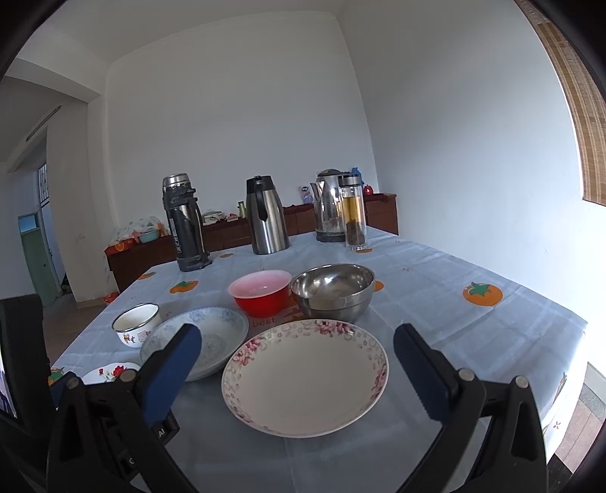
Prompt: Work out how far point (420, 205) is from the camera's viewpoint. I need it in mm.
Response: 2089 millimeters.

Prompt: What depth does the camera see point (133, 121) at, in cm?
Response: 214.0 centimeters.

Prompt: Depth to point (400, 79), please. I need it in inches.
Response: 65.4 inches.

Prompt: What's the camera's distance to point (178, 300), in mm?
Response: 500 millimeters.

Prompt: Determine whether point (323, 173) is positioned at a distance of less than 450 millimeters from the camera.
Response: No.

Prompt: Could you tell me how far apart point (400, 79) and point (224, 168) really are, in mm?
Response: 2252 millimeters.

